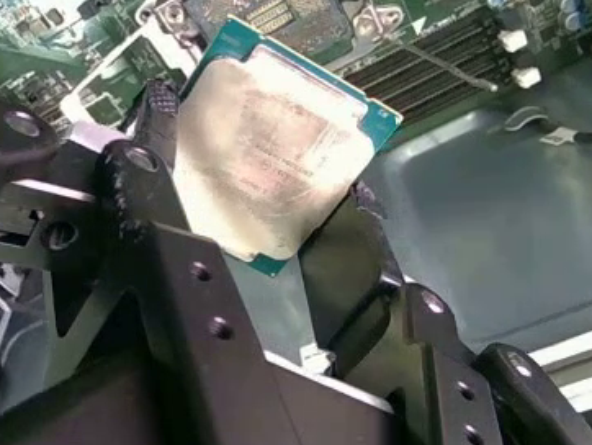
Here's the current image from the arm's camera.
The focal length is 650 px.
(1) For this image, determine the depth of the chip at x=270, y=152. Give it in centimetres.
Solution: 13.9
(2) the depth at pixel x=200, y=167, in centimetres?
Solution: 14.1
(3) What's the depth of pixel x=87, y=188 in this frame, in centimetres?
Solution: 10.9
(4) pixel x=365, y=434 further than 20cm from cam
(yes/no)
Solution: No.
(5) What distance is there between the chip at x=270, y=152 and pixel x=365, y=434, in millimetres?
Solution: 68
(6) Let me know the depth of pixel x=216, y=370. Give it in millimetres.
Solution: 72
